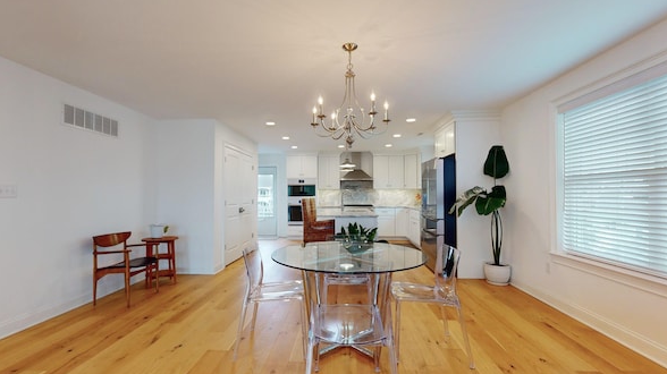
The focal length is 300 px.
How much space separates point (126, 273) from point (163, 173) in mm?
1831

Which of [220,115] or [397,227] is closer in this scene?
[220,115]

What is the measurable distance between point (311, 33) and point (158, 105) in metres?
2.70

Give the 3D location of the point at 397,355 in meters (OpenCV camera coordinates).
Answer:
(0.46, 1.20, 2.17)

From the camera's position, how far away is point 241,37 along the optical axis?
7.27 feet

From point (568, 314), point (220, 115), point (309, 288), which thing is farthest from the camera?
point (220, 115)

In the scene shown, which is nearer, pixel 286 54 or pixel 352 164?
pixel 286 54

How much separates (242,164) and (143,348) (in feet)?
12.4

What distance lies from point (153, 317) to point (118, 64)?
2381 mm

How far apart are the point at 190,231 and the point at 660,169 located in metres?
5.09

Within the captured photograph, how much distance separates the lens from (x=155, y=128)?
179 inches

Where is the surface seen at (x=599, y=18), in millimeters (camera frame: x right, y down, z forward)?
(1763, -1119, 2084)

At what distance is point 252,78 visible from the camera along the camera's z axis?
2.97 meters

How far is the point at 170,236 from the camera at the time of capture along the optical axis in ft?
14.1

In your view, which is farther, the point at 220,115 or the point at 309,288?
the point at 220,115

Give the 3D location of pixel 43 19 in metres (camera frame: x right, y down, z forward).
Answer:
(-1.91, -1.10, 1.96)

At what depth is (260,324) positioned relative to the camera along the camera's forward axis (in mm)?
2755

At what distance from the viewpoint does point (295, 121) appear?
15.3 feet

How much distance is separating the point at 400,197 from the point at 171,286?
5687mm

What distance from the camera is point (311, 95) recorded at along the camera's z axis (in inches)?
136

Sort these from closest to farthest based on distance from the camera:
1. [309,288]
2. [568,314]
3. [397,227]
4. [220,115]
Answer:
1. [309,288]
2. [568,314]
3. [220,115]
4. [397,227]

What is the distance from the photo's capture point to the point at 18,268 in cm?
259

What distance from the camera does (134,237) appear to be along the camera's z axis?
4.05 meters
